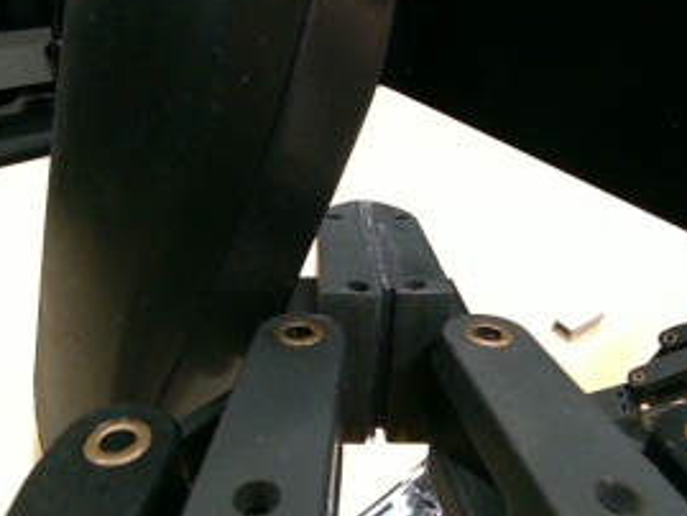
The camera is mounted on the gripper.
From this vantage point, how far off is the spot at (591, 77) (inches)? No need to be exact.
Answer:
The depth is 42 in.
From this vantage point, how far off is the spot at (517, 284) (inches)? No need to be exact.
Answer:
The depth is 15 in.
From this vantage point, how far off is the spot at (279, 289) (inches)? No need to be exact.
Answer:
The depth is 3 in.
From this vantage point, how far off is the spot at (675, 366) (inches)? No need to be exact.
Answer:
The depth is 9 in.
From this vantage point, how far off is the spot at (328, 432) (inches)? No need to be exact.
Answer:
The depth is 2 in.
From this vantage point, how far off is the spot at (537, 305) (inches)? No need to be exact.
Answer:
The depth is 15 in.
